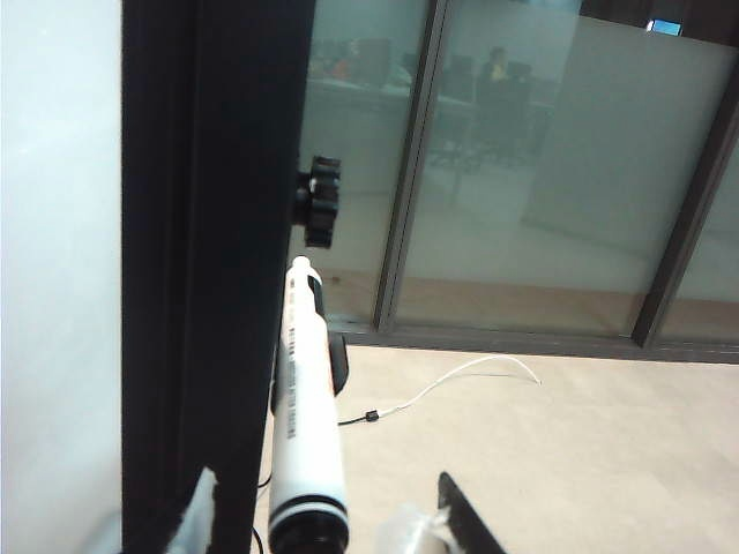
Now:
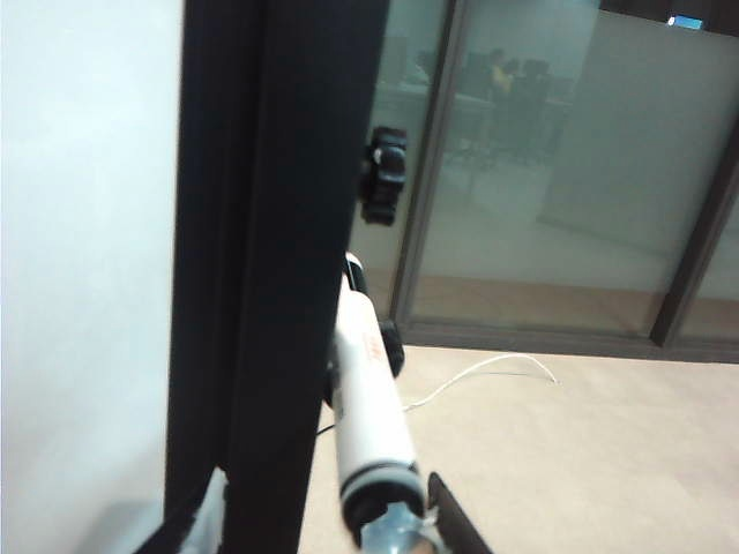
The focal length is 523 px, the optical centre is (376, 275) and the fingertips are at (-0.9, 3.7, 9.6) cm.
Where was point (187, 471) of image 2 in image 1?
[141, 483]
